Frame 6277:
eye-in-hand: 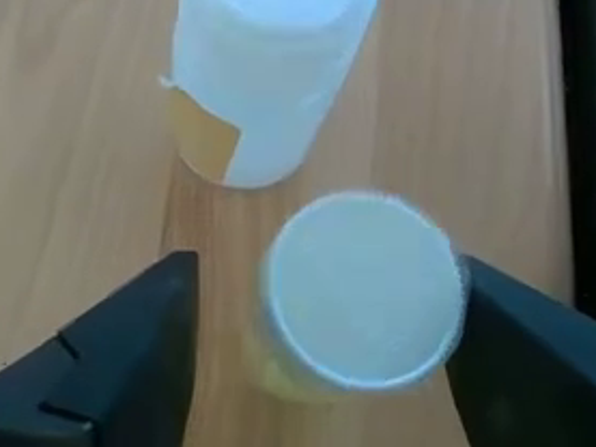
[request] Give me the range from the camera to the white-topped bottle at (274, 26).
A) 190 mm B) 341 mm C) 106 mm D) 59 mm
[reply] C) 106 mm
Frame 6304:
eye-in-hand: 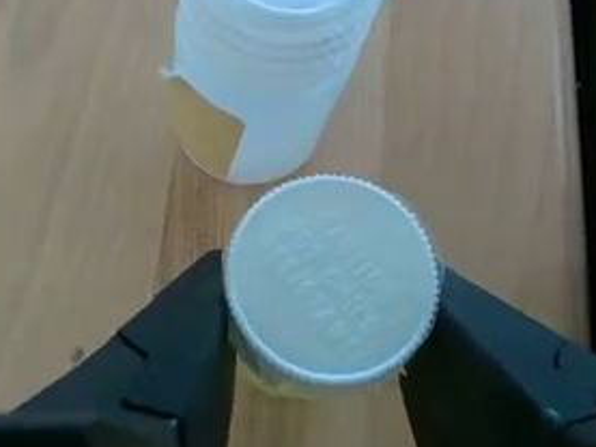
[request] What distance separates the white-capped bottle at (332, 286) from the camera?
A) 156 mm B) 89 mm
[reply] B) 89 mm
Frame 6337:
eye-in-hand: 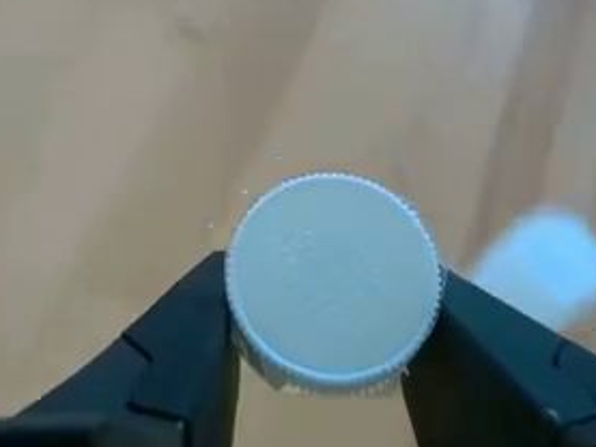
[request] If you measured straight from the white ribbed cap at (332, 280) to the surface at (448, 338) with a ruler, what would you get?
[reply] 15 mm
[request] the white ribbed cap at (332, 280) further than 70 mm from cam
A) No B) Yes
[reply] B) Yes
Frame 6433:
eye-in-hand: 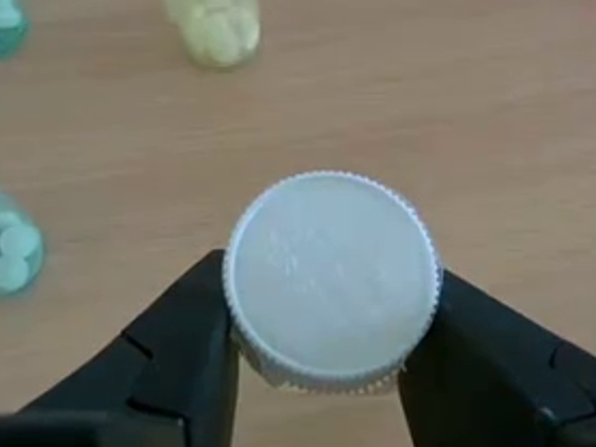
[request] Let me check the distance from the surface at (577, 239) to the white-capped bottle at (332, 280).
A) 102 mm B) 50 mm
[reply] A) 102 mm
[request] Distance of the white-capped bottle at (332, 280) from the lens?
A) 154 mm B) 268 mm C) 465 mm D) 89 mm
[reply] D) 89 mm
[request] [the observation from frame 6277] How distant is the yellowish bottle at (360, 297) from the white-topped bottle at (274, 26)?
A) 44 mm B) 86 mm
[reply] A) 44 mm
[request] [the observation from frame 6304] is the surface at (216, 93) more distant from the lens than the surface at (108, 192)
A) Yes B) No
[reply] B) No
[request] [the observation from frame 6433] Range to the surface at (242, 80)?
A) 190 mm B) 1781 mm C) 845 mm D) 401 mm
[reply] A) 190 mm
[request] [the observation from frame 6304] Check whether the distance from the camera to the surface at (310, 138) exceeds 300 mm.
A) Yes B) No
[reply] B) No
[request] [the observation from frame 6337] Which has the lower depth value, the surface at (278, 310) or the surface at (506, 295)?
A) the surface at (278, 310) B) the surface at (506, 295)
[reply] A) the surface at (278, 310)
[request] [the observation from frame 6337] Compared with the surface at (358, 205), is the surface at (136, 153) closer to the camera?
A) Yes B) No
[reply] B) No
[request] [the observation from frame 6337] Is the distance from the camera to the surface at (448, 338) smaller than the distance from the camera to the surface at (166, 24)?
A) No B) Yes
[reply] B) Yes
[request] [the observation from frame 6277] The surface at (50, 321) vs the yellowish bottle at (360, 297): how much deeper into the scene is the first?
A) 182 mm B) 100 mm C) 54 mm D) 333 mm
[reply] C) 54 mm
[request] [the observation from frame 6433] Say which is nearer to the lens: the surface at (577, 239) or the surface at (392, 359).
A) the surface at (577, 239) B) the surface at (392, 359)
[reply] B) the surface at (392, 359)
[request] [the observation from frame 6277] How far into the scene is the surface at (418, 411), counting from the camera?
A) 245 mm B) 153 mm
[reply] B) 153 mm
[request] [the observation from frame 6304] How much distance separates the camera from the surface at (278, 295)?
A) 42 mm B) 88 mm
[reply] B) 88 mm
